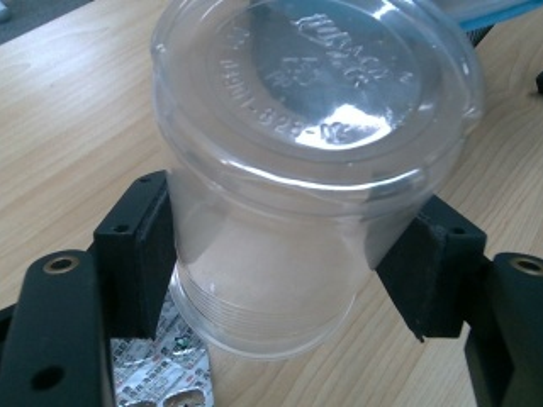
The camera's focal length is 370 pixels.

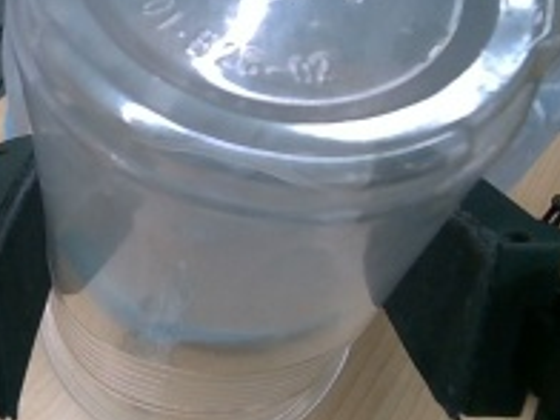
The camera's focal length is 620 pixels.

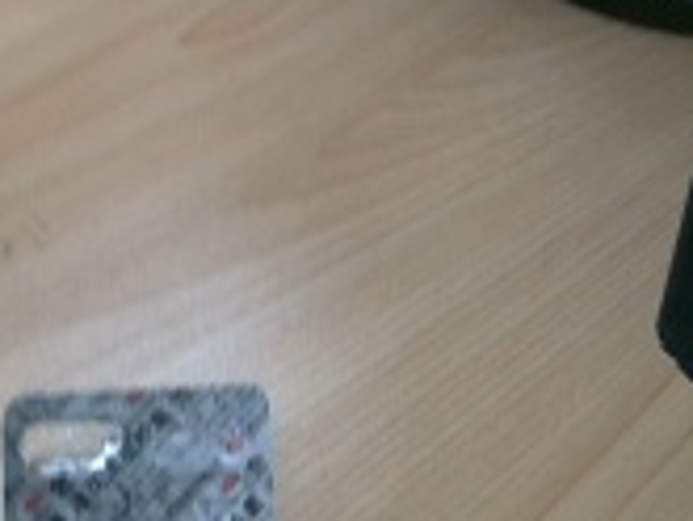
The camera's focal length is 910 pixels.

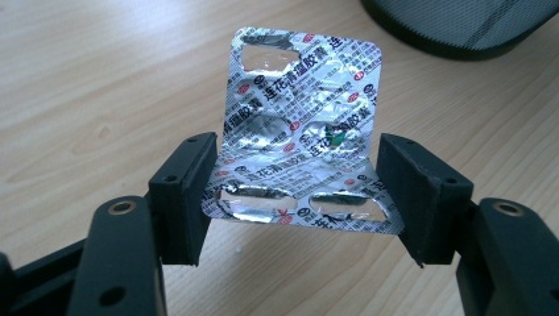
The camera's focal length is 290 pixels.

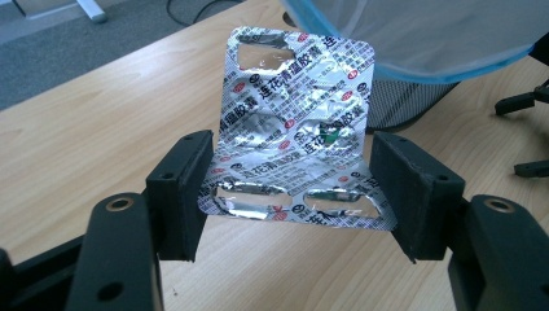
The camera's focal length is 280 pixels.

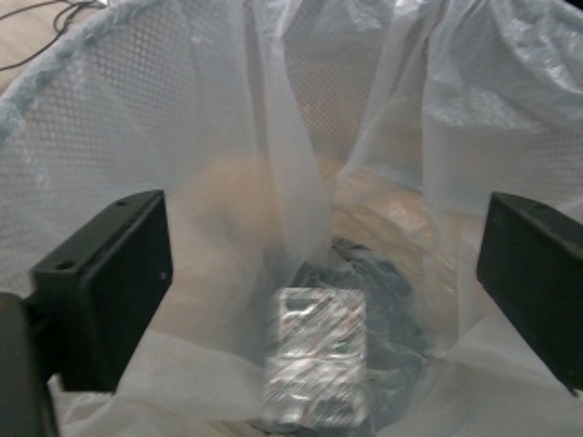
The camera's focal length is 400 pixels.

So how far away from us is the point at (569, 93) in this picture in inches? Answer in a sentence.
In this image, the depth of the point at (569, 93) is roughly 6.0 inches.
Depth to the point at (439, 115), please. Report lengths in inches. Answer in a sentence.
Measured from the camera, the point at (439, 115) is 7.8 inches away.
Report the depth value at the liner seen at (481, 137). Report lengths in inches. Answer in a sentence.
Along the camera's viewing axis, the liner seen at (481, 137) is 7.5 inches out.
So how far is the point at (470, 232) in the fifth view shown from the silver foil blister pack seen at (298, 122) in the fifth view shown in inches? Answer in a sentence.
The actual distance between the point at (470, 232) in the fifth view shown and the silver foil blister pack seen at (298, 122) in the fifth view shown is close to 3.1 inches.
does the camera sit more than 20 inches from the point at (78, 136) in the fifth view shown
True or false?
false
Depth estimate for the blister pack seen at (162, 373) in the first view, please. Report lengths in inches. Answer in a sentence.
The blister pack seen at (162, 373) in the first view appears at a camera distance of 8.4 inches.
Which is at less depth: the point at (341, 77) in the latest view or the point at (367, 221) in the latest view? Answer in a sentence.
Between the point at (341, 77) in the latest view and the point at (367, 221) in the latest view, the one that comes first in depth is the point at (341, 77) in the latest view.
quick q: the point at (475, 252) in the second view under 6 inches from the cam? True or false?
true
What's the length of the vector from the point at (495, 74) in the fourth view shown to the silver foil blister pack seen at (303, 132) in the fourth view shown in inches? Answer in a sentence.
From the point at (495, 74) in the fourth view shown to the silver foil blister pack seen at (303, 132) in the fourth view shown it is 10.9 inches.
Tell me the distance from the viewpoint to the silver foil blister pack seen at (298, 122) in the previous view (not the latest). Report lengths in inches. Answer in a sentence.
Seen from the camera, the silver foil blister pack seen at (298, 122) in the previous view (not the latest) lies at a depth of 5.0 inches.
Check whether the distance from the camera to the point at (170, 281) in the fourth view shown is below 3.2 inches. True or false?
false
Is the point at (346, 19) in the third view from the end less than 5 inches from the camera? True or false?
false
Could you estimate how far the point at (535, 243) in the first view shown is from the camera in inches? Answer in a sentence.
The camera sees the point at (535, 243) in the first view shown at a depth of 11.7 inches.
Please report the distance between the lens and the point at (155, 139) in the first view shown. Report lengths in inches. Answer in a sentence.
The point at (155, 139) in the first view shown sits 12.0 inches from the camera.
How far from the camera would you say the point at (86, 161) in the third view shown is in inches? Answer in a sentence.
The distance from the camera to the point at (86, 161) in the third view shown is 9.6 inches.
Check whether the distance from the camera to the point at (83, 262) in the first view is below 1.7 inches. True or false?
false
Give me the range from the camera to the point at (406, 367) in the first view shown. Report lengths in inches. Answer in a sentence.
The distance from the camera to the point at (406, 367) in the first view shown is 9.5 inches.
